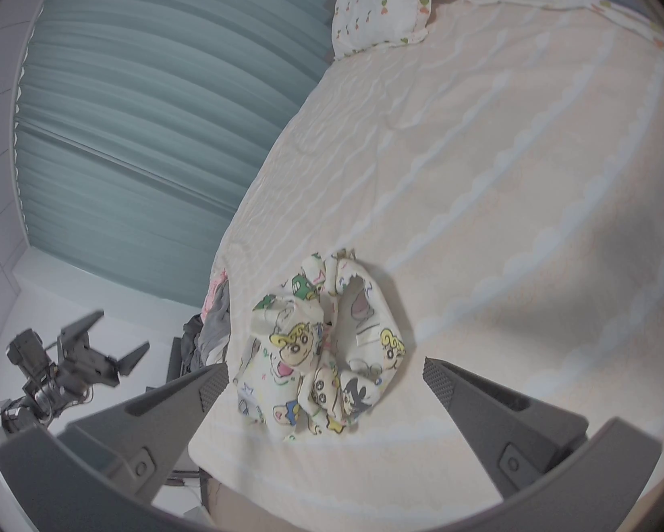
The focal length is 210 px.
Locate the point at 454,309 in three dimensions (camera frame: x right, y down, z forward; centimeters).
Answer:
(9.8, 3.5, 15.4)

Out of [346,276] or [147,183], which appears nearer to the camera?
[346,276]

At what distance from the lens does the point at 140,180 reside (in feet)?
3.886

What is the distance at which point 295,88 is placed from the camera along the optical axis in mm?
1103

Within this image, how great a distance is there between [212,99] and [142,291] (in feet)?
7.420

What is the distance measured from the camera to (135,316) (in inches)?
68.95

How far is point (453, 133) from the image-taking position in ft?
0.624

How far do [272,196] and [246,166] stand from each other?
960mm

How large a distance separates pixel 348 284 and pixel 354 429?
0.500ft

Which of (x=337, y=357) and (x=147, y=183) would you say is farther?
(x=147, y=183)

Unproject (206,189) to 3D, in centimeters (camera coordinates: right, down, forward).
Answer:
(-99.7, -61.1, 144.0)

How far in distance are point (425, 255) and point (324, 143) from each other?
42.4 centimetres

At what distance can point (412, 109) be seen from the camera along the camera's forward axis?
0.245m

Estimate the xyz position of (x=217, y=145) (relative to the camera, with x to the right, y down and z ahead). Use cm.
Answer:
(-80.7, -86.0, 123.3)

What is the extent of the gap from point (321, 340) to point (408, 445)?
0.125 meters

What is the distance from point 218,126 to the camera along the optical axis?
114.1 centimetres

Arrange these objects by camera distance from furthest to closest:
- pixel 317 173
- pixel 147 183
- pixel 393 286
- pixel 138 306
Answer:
pixel 138 306 > pixel 147 183 > pixel 317 173 > pixel 393 286

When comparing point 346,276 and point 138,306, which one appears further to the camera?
point 138,306

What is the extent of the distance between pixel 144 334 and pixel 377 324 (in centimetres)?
272.7

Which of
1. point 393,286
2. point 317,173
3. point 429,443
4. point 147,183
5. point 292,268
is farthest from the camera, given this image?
point 147,183

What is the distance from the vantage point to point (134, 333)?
1.664 meters

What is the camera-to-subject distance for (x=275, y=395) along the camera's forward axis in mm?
207

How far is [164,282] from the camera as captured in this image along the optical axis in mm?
1980
